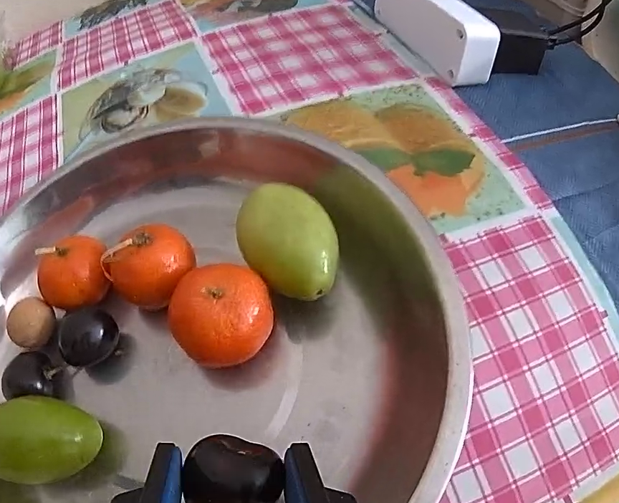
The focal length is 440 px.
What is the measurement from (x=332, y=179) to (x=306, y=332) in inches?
2.69

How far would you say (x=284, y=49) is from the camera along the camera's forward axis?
30.2 cm

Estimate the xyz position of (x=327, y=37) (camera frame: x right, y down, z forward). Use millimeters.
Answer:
(20, -165, 310)

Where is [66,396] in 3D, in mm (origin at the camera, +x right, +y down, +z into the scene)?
(-108, 62, 166)

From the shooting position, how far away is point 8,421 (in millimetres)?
129

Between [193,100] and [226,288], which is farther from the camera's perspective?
[193,100]

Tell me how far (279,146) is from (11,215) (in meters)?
0.14

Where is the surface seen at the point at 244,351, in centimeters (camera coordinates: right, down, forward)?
(-2.3, 3.6, 15.3)

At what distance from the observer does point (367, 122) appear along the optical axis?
25.1cm

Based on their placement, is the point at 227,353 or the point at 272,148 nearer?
the point at 227,353

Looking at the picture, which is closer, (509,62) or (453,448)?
(453,448)

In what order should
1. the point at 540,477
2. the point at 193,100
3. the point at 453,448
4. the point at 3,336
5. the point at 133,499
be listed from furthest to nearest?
the point at 193,100 > the point at 3,336 > the point at 540,477 > the point at 453,448 > the point at 133,499

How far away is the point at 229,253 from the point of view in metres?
0.20

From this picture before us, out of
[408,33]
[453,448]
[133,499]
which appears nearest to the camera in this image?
[133,499]

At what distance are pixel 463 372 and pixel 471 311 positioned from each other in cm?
5.3

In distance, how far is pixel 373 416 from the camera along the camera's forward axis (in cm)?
15.7

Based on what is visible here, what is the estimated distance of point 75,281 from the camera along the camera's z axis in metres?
0.17

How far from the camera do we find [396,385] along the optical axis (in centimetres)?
15.9

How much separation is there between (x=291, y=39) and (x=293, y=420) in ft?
0.90

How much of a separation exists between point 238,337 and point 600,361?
0.538 feet

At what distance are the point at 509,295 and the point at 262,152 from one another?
0.13m

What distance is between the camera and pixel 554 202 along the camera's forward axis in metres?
0.22

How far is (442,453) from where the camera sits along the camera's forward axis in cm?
12.0
